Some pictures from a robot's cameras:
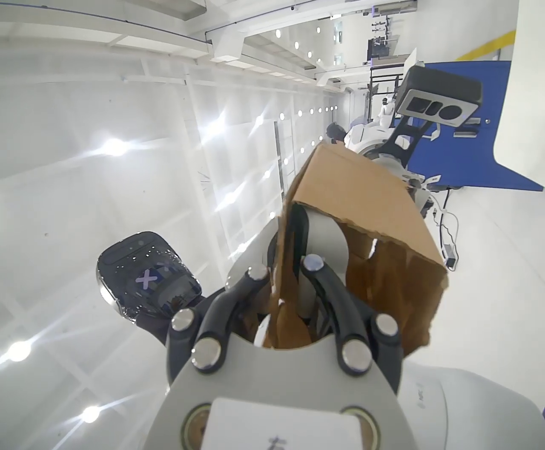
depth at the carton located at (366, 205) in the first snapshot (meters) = 0.13
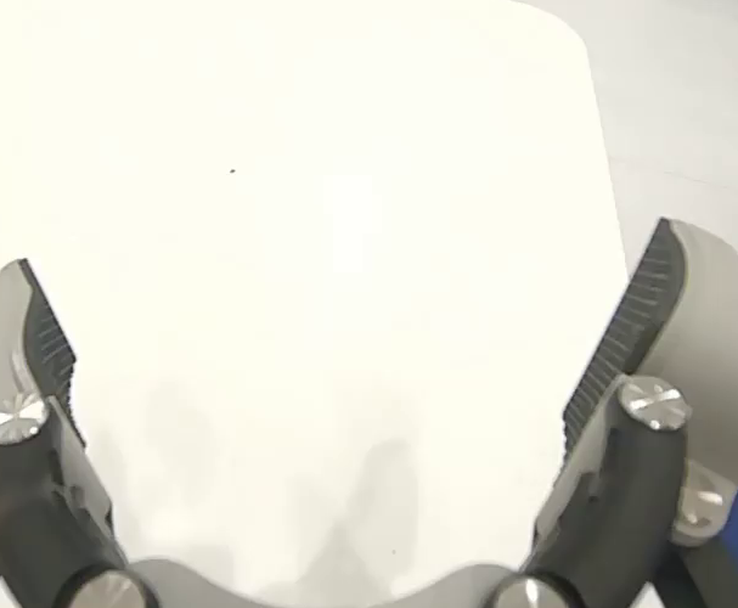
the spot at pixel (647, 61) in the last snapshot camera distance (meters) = 1.81
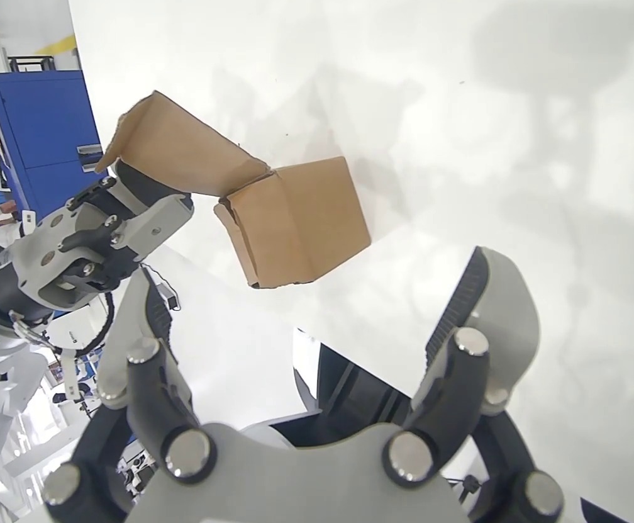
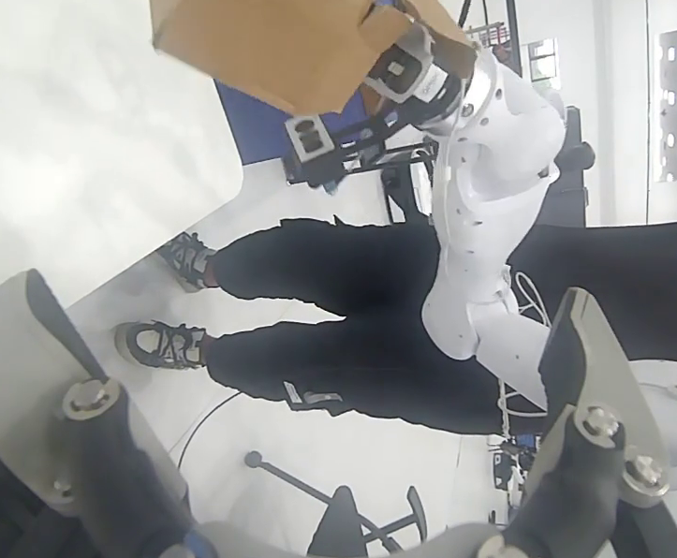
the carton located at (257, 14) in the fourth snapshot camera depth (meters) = 0.21
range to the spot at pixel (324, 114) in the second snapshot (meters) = 0.36
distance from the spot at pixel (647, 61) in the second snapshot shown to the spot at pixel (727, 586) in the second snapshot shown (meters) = 2.08
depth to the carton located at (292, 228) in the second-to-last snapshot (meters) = 0.20
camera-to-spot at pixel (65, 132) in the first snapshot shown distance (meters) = 2.56
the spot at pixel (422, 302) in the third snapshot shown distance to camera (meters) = 0.26
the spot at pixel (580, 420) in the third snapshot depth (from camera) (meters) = 0.21
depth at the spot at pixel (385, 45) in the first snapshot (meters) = 4.85
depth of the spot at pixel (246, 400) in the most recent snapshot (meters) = 1.76
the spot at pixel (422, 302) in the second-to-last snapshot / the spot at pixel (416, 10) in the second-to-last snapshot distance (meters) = 0.21
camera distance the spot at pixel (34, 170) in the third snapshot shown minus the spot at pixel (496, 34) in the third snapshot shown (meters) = 0.79
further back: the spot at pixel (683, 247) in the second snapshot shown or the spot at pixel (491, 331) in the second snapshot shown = spot at pixel (491, 331) in the second snapshot shown
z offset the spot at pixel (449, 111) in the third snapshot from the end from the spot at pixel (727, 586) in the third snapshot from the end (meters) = 0.30
